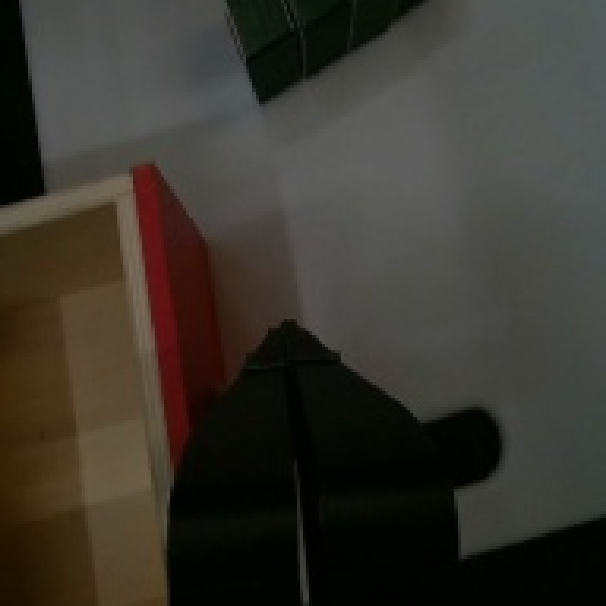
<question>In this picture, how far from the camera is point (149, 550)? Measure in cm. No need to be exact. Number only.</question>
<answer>19</answer>
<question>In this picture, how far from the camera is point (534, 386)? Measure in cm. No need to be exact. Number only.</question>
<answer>20</answer>
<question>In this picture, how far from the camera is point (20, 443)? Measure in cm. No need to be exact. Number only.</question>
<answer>19</answer>
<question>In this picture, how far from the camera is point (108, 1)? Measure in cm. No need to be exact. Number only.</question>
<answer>20</answer>
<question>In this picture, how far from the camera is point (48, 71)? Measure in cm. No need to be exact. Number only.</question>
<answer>20</answer>
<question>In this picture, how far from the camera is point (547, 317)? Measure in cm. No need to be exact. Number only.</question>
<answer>20</answer>
